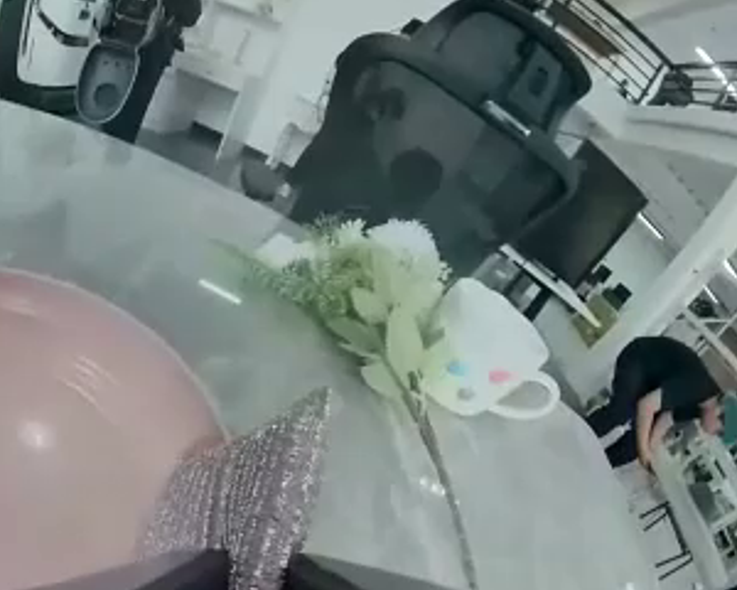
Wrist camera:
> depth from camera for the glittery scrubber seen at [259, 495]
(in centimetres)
9.8 cm
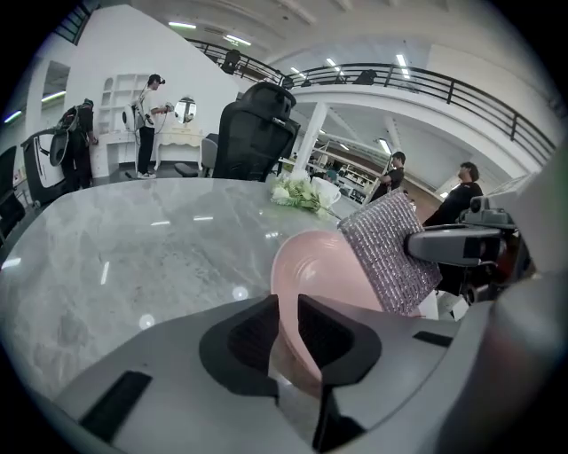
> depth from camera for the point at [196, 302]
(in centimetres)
11.4 cm
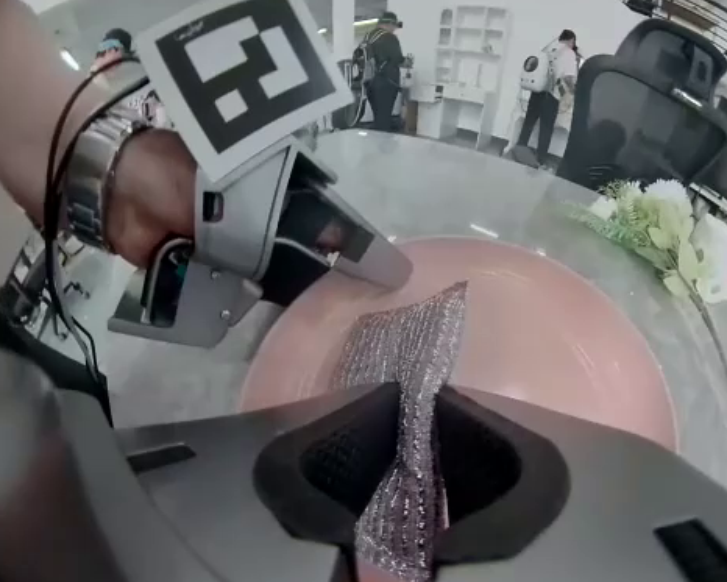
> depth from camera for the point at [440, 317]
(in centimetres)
11.1 cm
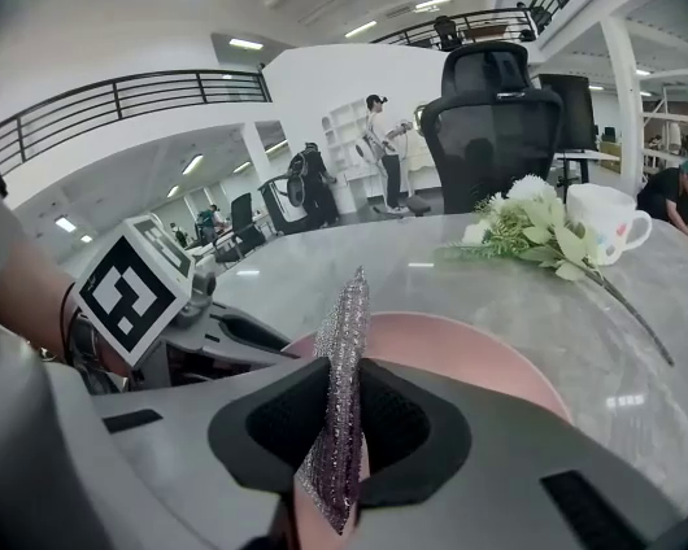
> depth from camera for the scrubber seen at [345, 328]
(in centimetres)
11.2 cm
